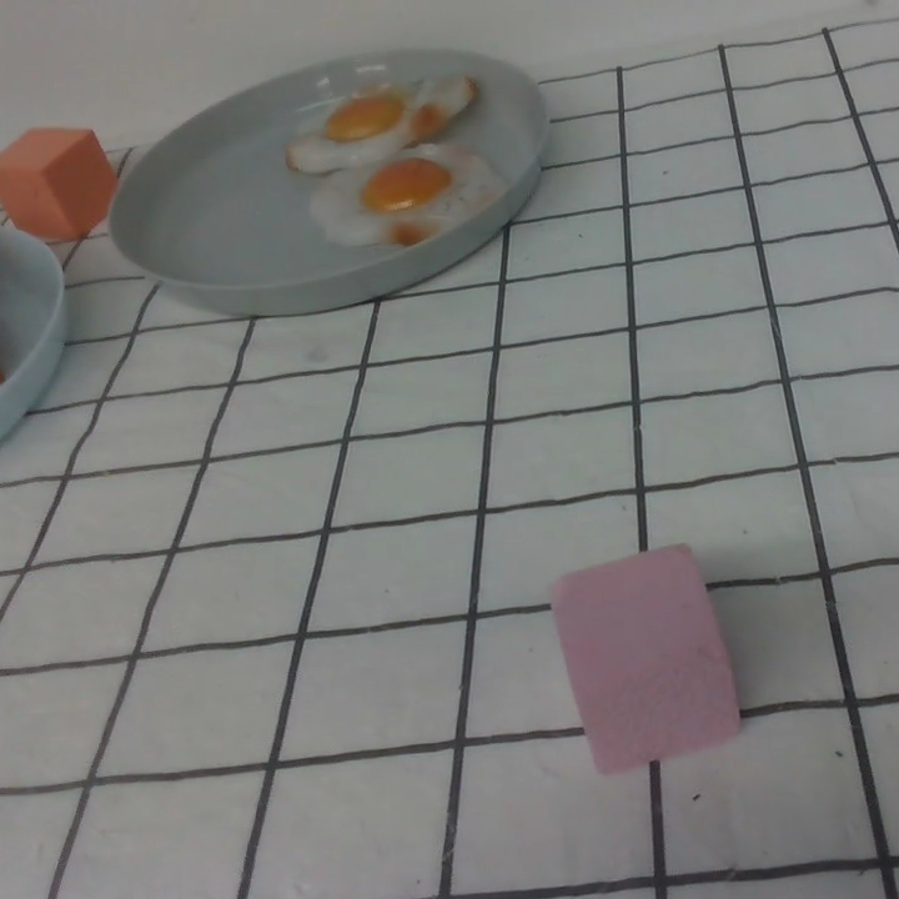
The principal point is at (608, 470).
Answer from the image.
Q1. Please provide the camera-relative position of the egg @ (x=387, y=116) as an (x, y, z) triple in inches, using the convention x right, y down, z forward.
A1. (-3.9, -6.3, 20.3)

